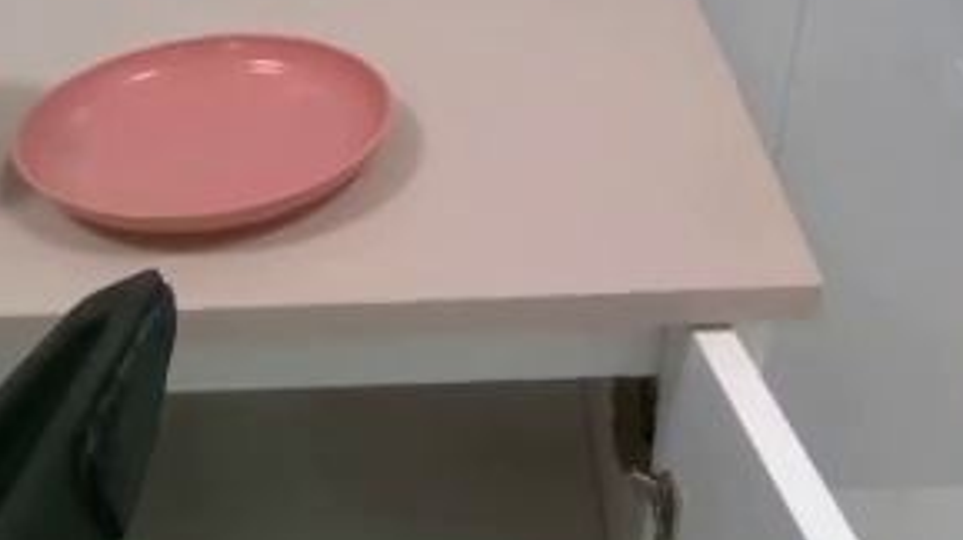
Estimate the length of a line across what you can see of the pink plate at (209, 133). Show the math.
Physical span ≈ 17.0 cm
Edges: (14, 158), (391, 111)
Span in the image = √((391 − 14)² + (158 − 111)²) = 380 px
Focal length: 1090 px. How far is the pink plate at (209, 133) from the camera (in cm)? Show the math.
Depth = focal length × physical span / span in the image = 1090 × 17.0 / 380 = 48.8 cm
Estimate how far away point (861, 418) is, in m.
1.362
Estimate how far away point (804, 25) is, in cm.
100.8
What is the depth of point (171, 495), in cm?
81.6
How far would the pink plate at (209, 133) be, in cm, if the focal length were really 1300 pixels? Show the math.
Depth = focal length × physical span / span in the image = 1300 × 17.0 / 380 = 58.2 cm
